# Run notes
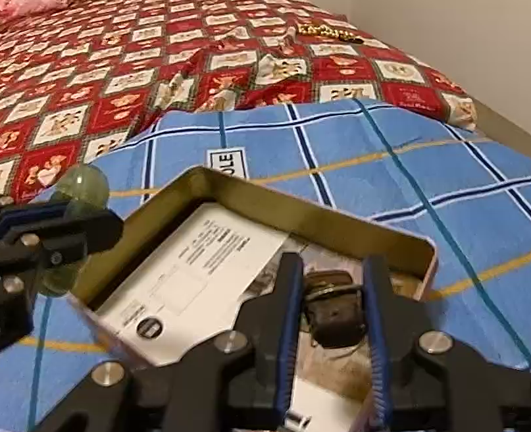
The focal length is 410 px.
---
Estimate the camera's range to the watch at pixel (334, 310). Approximately 5 inches.
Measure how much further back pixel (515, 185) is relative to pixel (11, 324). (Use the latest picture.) Approximately 8 inches.
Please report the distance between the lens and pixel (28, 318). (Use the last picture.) Approximately 4 inches.
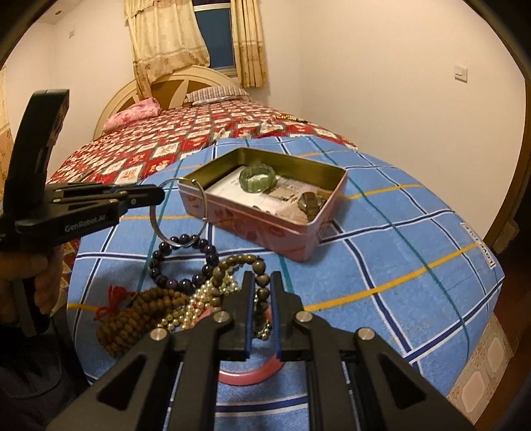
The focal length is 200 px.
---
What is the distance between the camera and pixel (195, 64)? Approximately 65 inches.
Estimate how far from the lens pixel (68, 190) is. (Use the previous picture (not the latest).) Approximately 7 inches.
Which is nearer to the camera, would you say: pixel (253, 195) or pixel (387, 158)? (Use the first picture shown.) Pixel (253, 195).
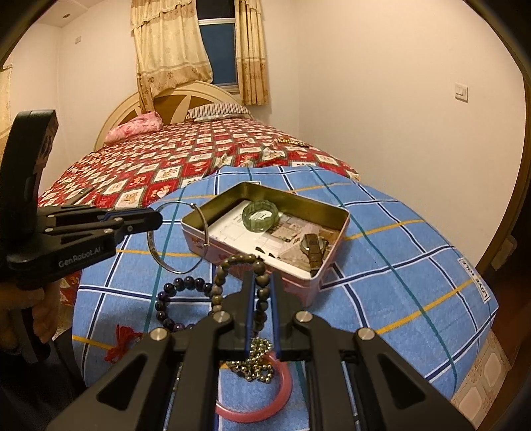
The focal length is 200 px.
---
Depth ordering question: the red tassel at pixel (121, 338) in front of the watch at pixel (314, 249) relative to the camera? Yep.
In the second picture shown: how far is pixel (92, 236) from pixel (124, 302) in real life Approximately 6 inches.
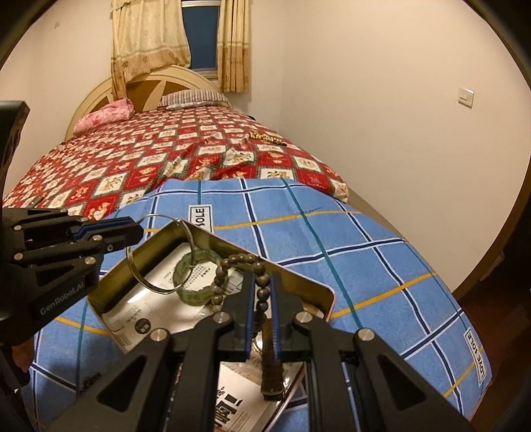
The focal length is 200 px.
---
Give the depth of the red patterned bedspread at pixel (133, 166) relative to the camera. Approximately 18 inches.
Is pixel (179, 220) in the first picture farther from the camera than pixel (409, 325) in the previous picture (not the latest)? Yep.
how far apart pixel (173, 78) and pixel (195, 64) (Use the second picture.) Approximately 11 inches.
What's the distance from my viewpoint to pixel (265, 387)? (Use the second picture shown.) Approximately 4 inches.
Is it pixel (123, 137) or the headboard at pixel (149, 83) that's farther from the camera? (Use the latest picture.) The headboard at pixel (149, 83).
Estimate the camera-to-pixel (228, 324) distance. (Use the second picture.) Approximately 3 inches.
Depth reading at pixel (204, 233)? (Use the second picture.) Approximately 10 inches.
